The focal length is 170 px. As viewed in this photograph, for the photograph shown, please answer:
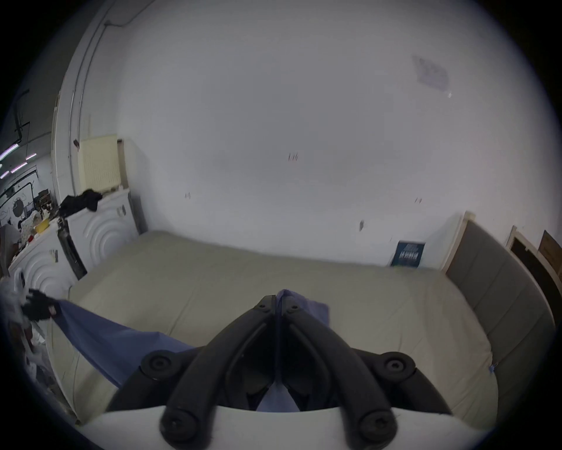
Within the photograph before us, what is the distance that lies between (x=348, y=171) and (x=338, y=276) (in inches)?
17.60

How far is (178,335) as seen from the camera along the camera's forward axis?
0.383m

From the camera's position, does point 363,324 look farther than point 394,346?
Yes

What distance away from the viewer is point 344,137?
591 mm

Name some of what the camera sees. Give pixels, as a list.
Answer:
- grey headboard (500, 289)

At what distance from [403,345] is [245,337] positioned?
57.0cm

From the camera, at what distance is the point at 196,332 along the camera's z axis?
0.407 metres

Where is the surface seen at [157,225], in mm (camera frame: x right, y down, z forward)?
(-1007, 3, 1109)

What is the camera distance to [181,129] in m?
0.745

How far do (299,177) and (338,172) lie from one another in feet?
0.571

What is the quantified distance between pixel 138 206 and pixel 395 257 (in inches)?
75.59

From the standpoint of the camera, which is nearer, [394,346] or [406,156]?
[394,346]

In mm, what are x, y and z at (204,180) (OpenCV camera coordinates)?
(-421, -249, 831)

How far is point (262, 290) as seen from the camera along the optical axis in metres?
0.599

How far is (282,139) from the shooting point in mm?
656

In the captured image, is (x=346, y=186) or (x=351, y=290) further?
(x=346, y=186)

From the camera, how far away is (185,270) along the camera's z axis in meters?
0.678

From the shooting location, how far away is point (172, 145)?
79.8 centimetres
